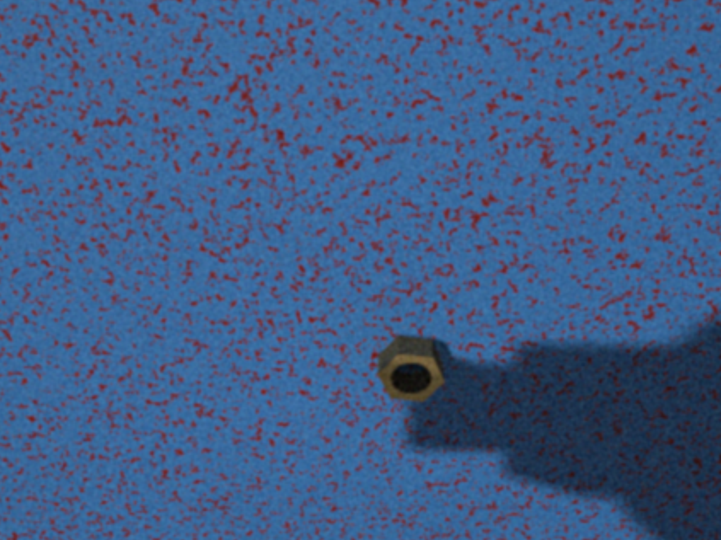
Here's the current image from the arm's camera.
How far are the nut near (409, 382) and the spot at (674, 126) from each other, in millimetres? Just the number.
59
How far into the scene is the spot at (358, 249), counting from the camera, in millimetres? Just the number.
148
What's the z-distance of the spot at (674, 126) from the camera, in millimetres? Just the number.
135
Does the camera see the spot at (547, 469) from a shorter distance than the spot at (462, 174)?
no
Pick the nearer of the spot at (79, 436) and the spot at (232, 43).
spot at (232, 43)
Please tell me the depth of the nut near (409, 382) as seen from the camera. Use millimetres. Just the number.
160
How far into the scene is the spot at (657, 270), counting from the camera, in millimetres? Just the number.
149
